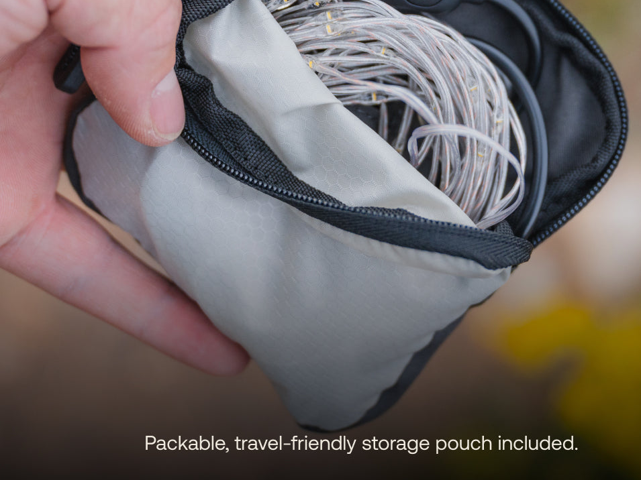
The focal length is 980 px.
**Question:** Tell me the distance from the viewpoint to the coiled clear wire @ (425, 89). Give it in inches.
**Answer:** approx. 10.2 in

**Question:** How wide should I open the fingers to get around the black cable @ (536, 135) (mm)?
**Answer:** approx. 4 mm

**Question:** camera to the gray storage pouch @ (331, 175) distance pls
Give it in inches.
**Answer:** approx. 9.8 in

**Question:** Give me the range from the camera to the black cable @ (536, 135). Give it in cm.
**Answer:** approx. 25.9 cm

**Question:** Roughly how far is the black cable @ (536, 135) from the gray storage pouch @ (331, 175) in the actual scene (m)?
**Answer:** approx. 0.056 m

